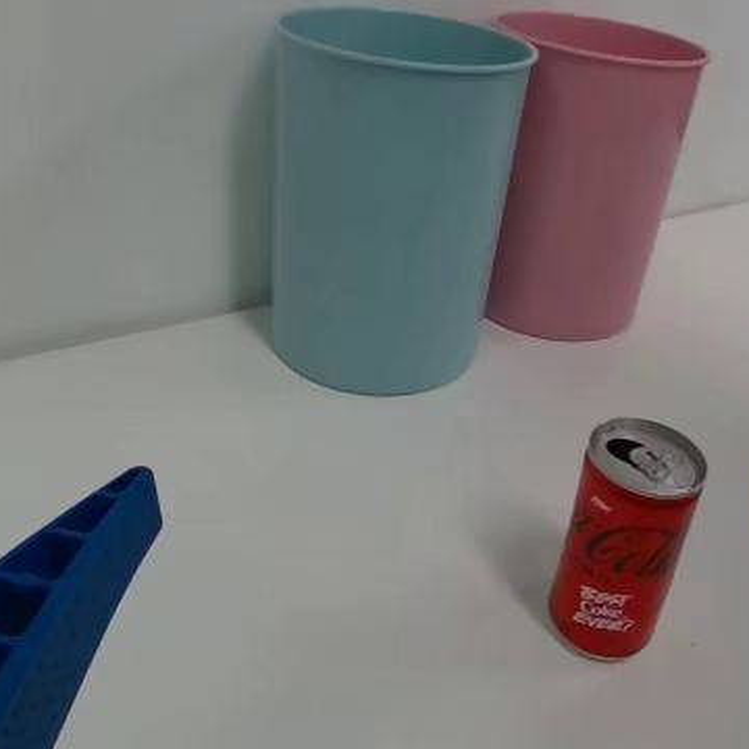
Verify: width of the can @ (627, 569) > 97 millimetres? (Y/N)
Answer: N
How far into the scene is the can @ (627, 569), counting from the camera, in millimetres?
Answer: Maybe 351 millimetres.
